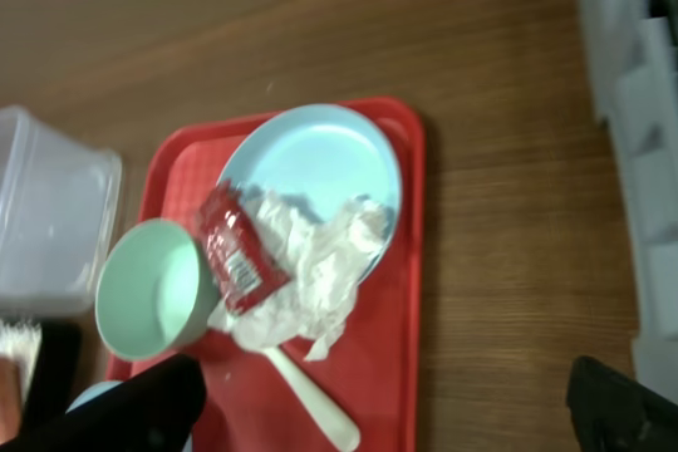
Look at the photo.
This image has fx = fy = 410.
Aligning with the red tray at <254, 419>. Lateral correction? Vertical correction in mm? left: 105 mm, then down: 209 mm
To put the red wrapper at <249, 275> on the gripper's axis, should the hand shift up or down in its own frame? down
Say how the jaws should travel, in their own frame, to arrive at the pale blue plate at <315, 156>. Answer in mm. left: 63 mm, then down: 26 mm, then forward: 292 mm
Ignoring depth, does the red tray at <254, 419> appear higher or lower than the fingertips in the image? lower
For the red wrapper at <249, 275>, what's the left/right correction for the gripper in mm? left: 106 mm
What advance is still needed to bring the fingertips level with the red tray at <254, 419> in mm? 161 mm
